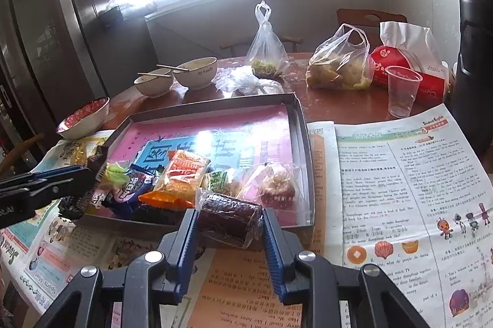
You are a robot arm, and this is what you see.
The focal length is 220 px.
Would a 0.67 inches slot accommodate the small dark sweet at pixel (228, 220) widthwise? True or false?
False
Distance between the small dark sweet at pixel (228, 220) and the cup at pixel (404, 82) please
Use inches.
approx 13.3 inches
